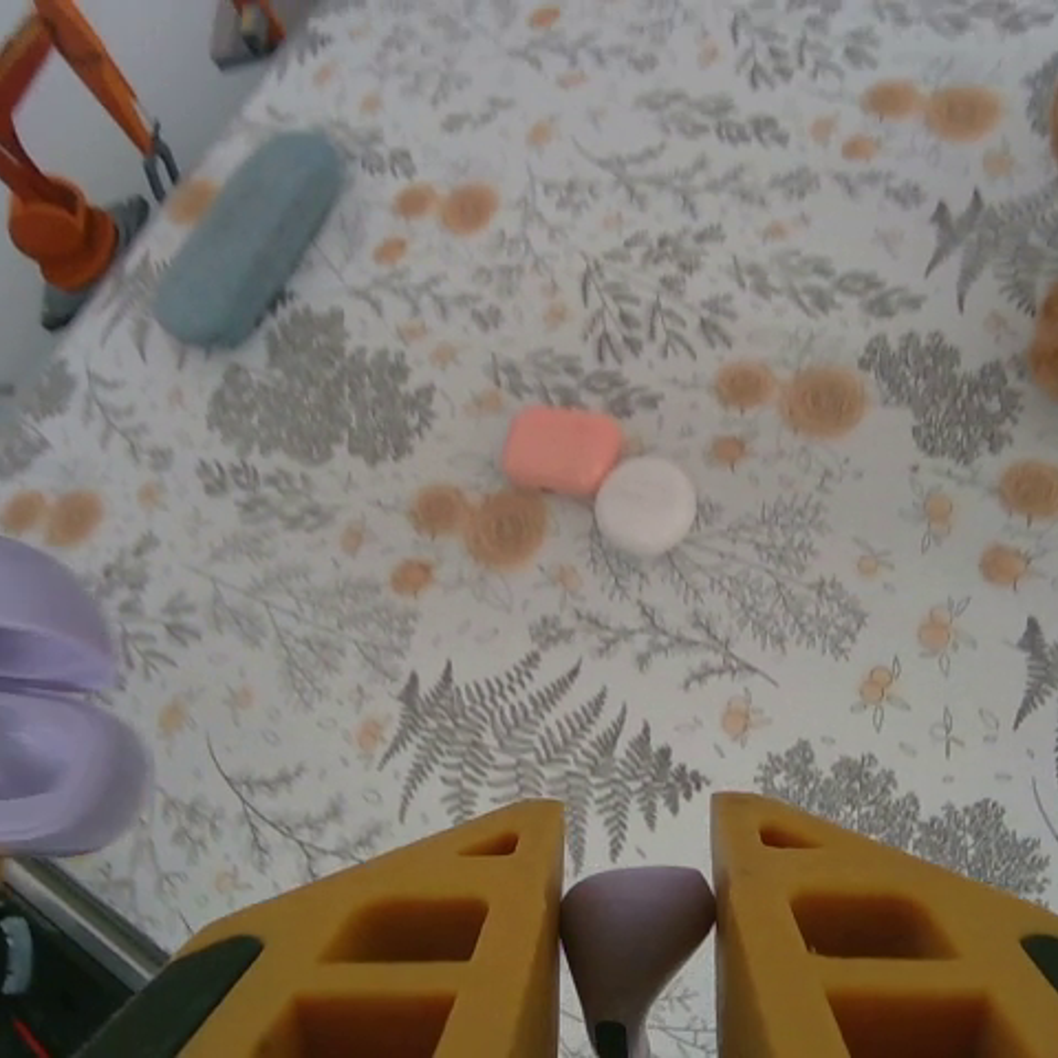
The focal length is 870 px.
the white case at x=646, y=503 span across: 4.9 cm
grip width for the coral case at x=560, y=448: 5.9 cm
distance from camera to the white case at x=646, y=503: 41.6 cm
